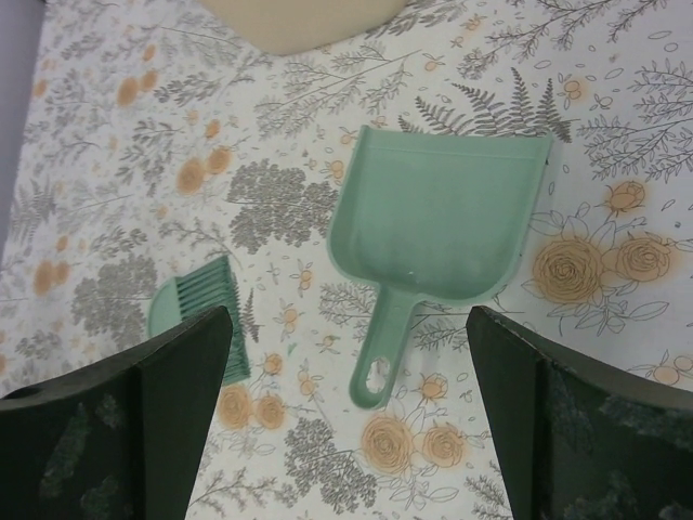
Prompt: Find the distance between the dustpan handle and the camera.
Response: about 11.3 inches

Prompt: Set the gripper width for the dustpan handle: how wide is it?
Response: about 1.0 inches

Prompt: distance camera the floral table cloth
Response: about 17.9 inches

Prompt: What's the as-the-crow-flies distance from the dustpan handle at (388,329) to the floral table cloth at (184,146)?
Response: about 12.5 inches

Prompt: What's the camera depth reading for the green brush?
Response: about 16.0 inches

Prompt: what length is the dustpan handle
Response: about 3.2 inches

